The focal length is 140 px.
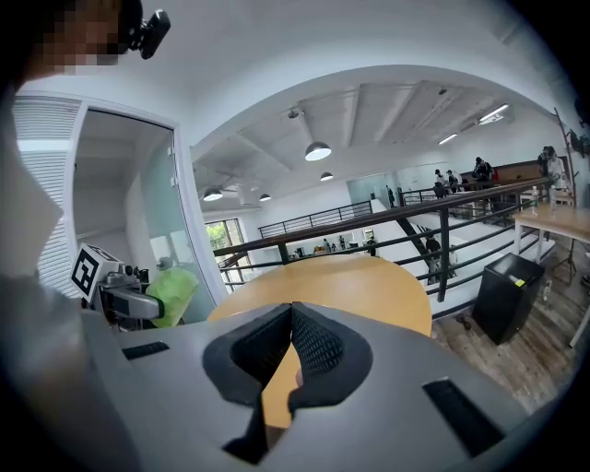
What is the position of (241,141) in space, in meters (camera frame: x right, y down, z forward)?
(-1.581, -2.661, 3.522)

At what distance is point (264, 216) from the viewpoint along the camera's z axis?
748.8 centimetres

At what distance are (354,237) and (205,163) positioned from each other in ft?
22.980

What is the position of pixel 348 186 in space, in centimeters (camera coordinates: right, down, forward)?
(270.9, -228.9, 657.2)

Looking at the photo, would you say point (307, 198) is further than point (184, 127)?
Yes

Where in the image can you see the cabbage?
(174, 293)

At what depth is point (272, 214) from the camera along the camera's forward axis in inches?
290.59

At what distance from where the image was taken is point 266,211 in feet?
24.394

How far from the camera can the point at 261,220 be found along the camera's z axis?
24.733 ft

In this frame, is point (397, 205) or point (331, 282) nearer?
point (331, 282)

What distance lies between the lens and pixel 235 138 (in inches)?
130.14

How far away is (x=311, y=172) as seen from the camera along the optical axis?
21.378 ft

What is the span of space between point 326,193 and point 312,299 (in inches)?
262.35

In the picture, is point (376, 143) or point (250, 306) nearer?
point (250, 306)

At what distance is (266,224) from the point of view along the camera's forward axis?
7.503m

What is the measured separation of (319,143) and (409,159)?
6076mm

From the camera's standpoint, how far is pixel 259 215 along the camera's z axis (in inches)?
296.80

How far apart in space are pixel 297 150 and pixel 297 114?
3.072 m
